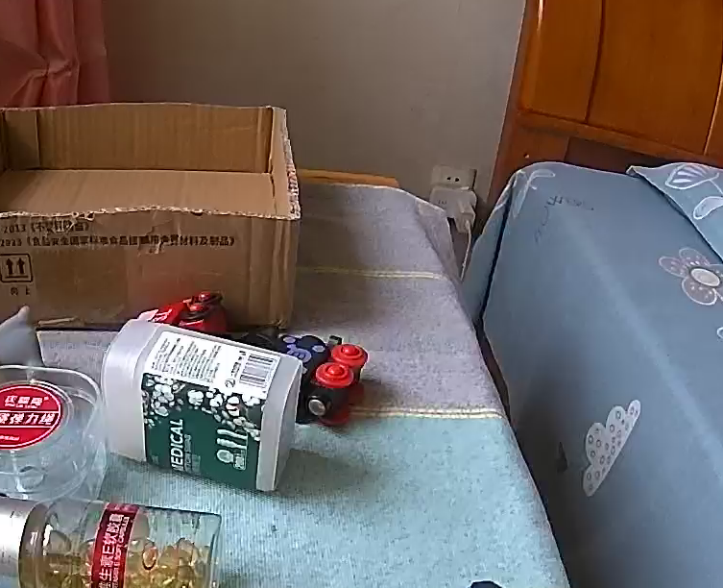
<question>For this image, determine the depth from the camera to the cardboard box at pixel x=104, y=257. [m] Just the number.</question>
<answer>0.388</answer>
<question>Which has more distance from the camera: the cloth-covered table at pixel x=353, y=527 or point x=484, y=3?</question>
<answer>point x=484, y=3</answer>
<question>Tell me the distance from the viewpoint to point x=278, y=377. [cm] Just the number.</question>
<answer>30.1</answer>
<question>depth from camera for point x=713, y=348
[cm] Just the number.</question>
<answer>75.1</answer>
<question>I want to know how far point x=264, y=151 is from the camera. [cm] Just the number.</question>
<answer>62.4</answer>
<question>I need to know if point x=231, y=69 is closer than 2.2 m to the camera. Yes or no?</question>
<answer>Yes</answer>
